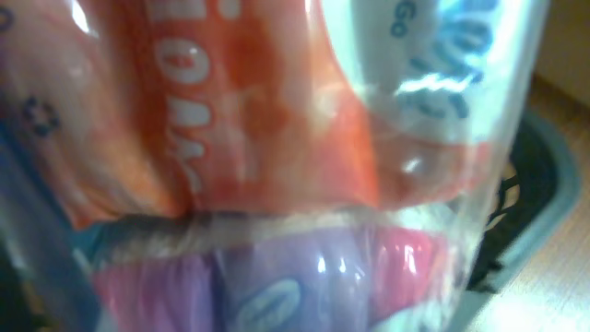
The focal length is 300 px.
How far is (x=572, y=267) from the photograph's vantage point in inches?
19.68

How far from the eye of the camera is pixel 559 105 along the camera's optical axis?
0.696m

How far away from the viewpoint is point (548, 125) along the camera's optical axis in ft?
0.890

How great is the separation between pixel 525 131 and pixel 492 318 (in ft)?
1.074

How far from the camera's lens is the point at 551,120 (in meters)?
0.669

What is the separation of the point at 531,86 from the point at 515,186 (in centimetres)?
62.2

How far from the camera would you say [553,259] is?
50.5 centimetres

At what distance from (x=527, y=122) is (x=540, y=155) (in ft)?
0.118

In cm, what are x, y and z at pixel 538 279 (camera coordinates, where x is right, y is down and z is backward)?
(39.8, 18.5, -48.4)

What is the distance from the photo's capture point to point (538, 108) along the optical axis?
0.686 meters

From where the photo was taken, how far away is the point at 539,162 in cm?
25.8

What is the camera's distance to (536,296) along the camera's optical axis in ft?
1.545

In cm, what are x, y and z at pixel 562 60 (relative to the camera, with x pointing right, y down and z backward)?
(63.9, -25.4, -70.8)

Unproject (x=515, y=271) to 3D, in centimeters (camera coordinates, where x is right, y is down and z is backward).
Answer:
(14.8, 7.0, -19.9)

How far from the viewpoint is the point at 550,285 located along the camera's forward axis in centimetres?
48.1

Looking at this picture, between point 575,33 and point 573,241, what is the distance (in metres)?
0.477
